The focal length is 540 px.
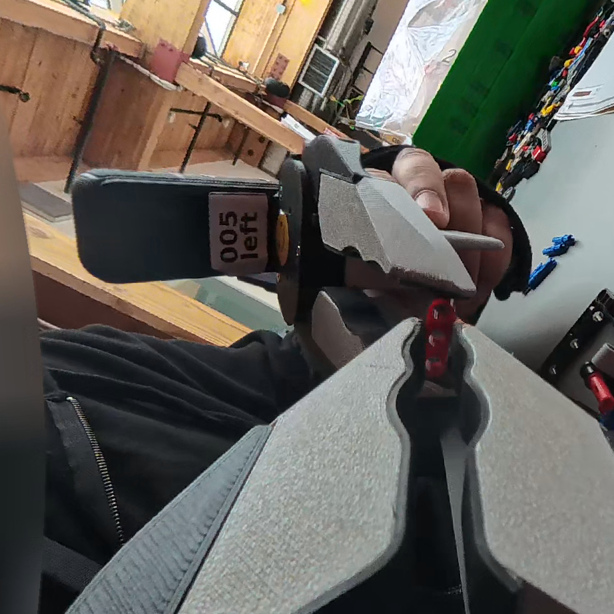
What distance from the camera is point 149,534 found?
7.9cm

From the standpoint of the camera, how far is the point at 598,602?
0.055 meters

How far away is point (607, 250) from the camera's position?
0.254 metres

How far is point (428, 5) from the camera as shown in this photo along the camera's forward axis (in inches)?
30.10

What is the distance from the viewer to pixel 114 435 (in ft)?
1.240

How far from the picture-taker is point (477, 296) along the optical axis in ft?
0.837

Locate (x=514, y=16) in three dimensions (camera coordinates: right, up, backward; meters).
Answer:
(0.232, 0.312, -0.592)

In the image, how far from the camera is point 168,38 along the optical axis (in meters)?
5.428

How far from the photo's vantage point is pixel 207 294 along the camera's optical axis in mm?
4561

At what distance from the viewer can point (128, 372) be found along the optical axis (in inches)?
17.26
